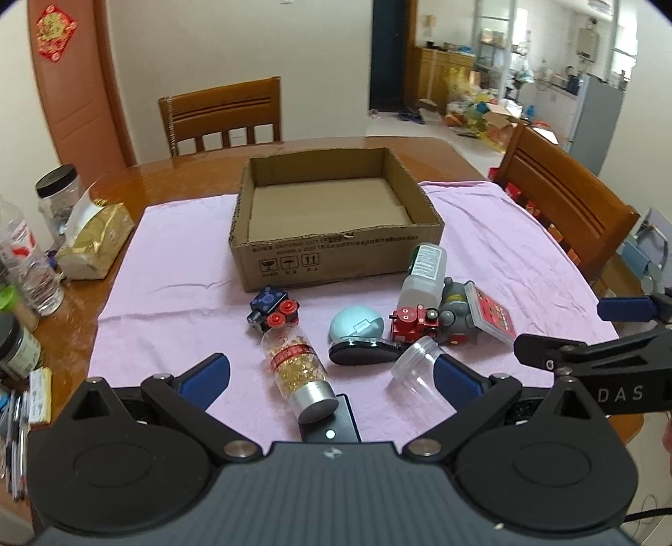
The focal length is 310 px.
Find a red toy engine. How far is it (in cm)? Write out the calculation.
Location: (411, 323)
Edges: (391, 325), (438, 323)
Apparent size = √((438 - 391)² + (325 - 323)²) = 47 px
Physical size ≈ 4.7 cm
Distance from the camera = focal length · physical size / apparent size = 310 · 4.7 / 47 = 31.0 cm
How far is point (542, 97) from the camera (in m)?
3.254
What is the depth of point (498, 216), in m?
0.498
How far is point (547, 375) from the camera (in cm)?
29.2
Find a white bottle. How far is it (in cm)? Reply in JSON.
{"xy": [423, 285], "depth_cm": 30.6}
